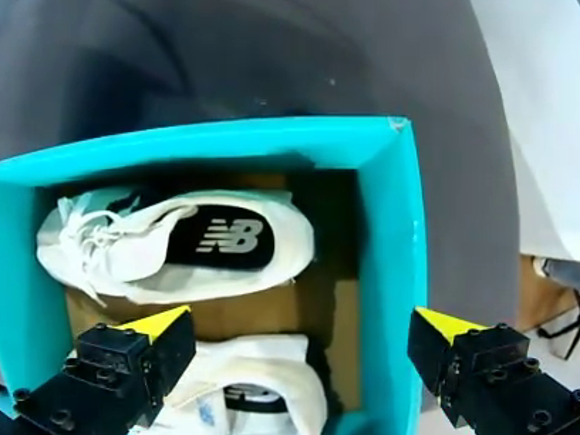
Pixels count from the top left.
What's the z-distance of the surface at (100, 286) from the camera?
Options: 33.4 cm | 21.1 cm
21.1 cm
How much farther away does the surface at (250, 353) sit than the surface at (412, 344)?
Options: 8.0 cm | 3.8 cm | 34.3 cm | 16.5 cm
16.5 cm
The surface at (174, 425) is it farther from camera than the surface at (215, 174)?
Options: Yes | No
No
